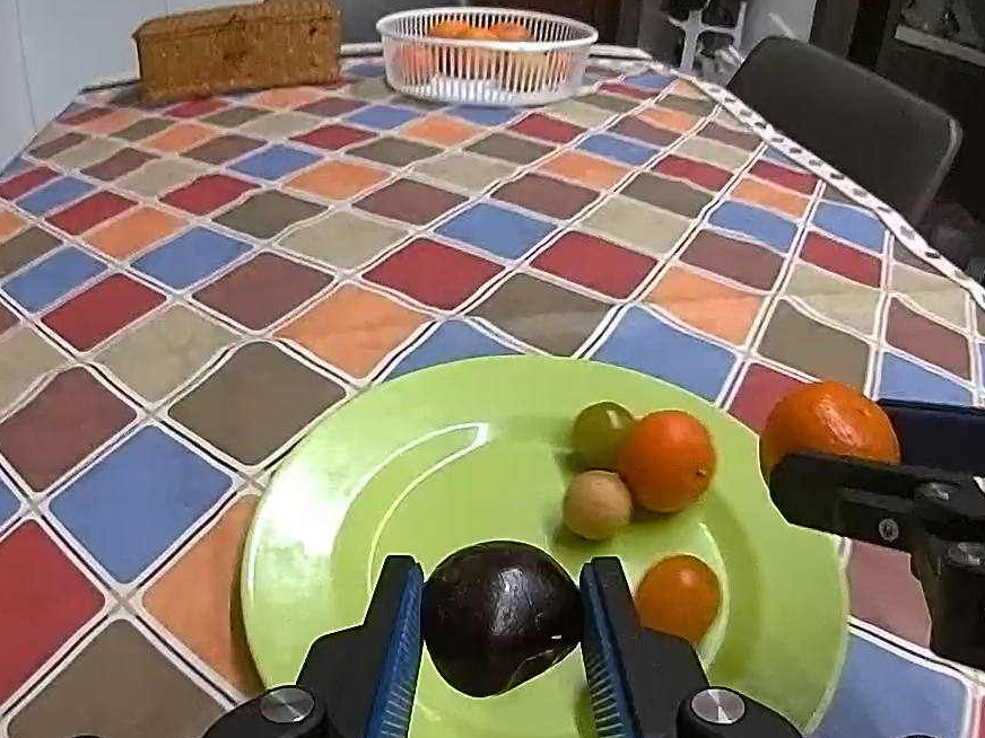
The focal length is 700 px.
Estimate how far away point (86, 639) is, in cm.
21.5
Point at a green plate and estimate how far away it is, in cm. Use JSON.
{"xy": [454, 455], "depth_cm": 29.3}
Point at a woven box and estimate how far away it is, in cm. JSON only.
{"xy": [272, 43], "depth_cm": 72.2}
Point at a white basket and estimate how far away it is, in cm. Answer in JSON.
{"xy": [542, 68], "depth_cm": 71.7}
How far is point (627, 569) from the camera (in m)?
0.26
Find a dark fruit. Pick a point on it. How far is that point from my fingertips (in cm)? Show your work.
Where the fingertips would meet: pixel (499, 580), depth ≈ 13.1 cm
Dark fruit: pixel (498, 608), depth ≈ 10.9 cm
Forward = object depth - fingertip depth = 10.9 - 13.1 = -2.2 cm
Right of the fingertips ≈ 0.0 cm
Down from the fingertips ≈ -0.1 cm
Straight-line distance = sqrt(forward^2 + right^2 + down^2) = sqrt((-2.2)^2 + 0.0^2 + (-0.1)^2) = 2.2 cm
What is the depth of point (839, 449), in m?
0.16
